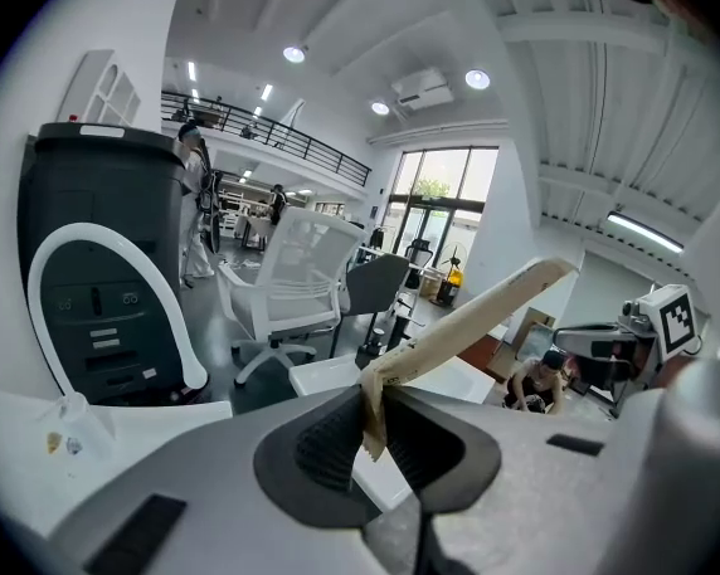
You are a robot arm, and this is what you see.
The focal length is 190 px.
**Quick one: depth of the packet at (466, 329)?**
The packet at (466, 329) sits about 0.10 m away.

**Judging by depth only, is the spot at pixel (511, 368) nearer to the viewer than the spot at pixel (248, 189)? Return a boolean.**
True

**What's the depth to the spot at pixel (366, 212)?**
Its depth is about 6.24 m.

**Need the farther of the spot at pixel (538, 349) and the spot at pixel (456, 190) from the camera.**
It's the spot at pixel (456, 190).

